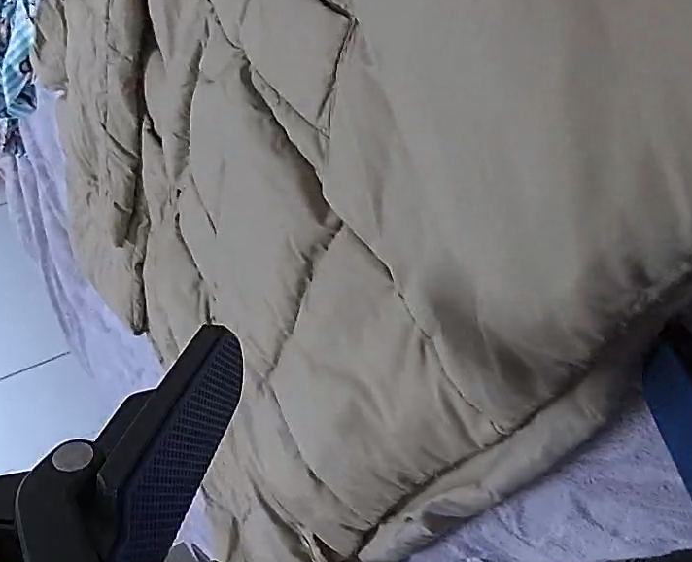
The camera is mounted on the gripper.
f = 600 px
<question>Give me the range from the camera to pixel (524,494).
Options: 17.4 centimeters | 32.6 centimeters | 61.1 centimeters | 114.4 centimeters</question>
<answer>17.4 centimeters</answer>
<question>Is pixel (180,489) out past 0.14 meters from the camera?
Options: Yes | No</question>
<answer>No</answer>
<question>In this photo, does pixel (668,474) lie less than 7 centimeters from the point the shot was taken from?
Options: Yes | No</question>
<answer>No</answer>
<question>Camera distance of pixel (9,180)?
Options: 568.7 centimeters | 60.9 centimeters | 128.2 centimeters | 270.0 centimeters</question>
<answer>128.2 centimeters</answer>
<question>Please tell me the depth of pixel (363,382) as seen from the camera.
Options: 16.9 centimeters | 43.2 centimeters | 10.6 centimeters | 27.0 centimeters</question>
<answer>16.9 centimeters</answer>
